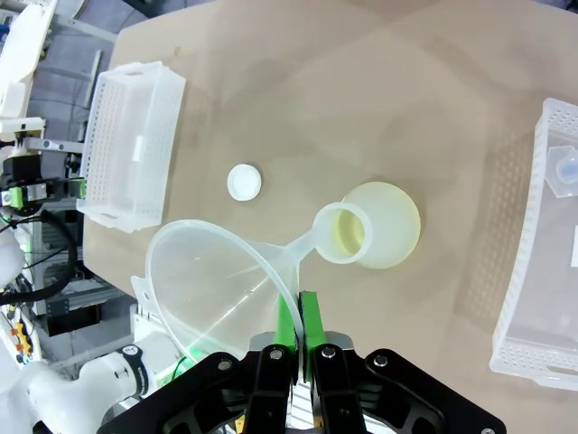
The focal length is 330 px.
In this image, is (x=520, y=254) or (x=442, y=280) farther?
(x=442, y=280)

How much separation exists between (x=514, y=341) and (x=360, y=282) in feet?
0.72

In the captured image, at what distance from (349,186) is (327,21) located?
24.7 centimetres

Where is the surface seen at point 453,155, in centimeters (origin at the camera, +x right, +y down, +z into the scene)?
(19.5, -8.1, 35.5)

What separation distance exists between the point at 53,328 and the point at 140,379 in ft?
5.96

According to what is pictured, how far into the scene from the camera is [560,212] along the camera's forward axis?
0.30 m

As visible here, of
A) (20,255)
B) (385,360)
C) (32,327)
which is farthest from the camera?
(32,327)

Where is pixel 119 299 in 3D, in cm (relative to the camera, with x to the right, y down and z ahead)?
(-119.8, 53.8, 203.1)

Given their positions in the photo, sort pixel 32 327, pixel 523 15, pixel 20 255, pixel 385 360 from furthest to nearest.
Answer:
pixel 32 327 → pixel 20 255 → pixel 523 15 → pixel 385 360

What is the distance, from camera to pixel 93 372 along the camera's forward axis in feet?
1.79

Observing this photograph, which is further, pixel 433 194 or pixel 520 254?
pixel 433 194

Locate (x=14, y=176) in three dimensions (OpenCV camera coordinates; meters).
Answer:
(-0.383, -0.064, 0.334)

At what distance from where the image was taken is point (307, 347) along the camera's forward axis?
0.11 meters

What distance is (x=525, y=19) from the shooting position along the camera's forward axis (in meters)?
0.29

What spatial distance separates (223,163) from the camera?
1.627 ft

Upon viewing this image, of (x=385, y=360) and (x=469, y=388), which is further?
(x=469, y=388)

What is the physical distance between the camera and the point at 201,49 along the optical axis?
510mm

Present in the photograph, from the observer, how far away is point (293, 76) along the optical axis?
17.27 inches

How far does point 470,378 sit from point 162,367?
64.8 cm

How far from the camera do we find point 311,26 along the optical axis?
0.42 m

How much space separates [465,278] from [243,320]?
0.30m

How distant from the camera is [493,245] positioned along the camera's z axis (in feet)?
1.11

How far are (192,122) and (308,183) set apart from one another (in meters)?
0.24
